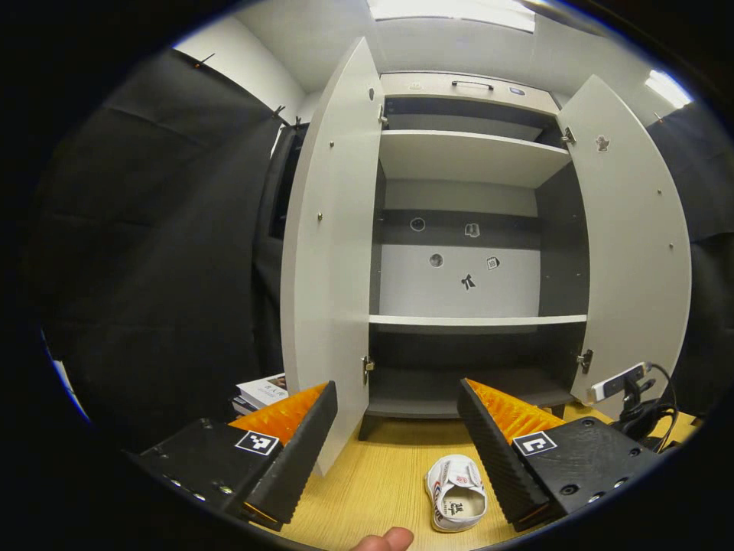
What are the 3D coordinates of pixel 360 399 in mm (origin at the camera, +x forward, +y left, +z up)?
(383, 19, -247)

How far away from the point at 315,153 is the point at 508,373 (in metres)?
0.668

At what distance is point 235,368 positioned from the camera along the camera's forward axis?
0.811m

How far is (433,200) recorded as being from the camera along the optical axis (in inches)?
26.06

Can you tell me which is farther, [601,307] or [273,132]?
[273,132]

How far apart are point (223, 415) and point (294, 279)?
0.982 metres

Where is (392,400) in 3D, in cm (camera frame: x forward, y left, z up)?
(43.7, -4.3, -28.9)

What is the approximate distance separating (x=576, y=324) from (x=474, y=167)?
54.8 cm

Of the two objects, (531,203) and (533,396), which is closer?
(533,396)

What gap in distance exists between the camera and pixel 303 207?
8.67 inches

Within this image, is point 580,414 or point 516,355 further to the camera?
point 516,355

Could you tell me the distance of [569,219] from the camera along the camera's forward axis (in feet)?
1.459

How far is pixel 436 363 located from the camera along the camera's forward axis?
63.6 cm

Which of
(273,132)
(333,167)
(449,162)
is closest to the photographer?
(333,167)

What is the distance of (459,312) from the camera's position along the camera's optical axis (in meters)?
0.652

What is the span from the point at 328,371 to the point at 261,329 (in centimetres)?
76.6

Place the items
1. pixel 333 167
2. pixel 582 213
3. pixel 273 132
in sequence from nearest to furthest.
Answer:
pixel 333 167 → pixel 582 213 → pixel 273 132

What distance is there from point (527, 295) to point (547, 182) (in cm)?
40.5

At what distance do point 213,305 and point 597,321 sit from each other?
1.135 metres

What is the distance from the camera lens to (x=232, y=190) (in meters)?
0.825

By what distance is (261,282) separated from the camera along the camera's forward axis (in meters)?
0.915

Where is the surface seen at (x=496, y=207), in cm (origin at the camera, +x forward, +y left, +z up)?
(63.3, -38.1, 23.5)

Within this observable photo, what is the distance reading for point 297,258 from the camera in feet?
0.711
